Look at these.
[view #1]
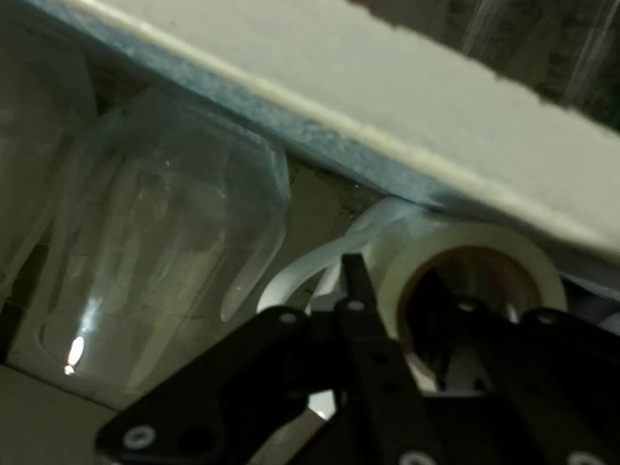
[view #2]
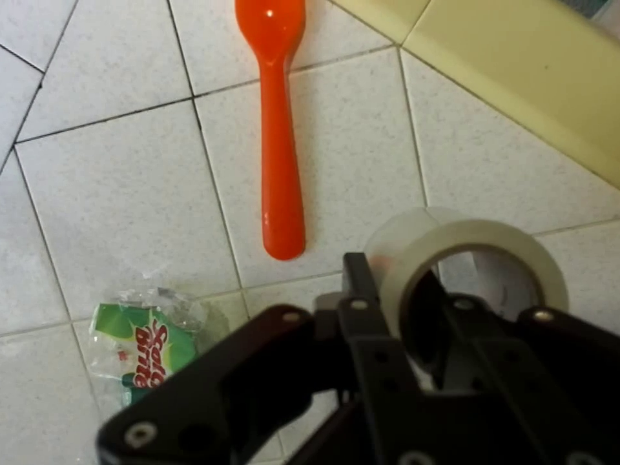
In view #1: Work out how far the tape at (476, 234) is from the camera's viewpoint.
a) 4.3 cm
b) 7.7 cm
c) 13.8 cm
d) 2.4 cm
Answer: c)
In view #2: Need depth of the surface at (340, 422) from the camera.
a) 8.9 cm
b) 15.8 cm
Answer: a)
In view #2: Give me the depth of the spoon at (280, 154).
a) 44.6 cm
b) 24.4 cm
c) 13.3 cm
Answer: b)
